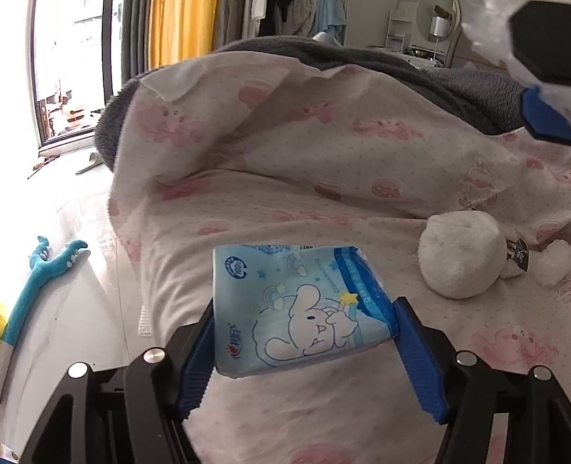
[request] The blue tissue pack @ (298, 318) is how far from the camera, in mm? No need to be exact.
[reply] 109
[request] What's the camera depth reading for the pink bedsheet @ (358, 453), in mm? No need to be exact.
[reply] 97
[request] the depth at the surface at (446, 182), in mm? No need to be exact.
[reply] 257
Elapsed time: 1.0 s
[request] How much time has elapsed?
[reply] 1.0 s has elapsed.
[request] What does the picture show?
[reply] A black and blue gripper holds a light blue pack with a cartoon print over a bed with a pale pink patterned sheet.
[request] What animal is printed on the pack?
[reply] a white cartoon bunny
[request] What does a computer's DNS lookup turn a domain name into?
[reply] an IP address
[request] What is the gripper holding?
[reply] a light blue soft pack
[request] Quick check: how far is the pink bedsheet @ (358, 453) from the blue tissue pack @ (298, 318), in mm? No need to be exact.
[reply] 72
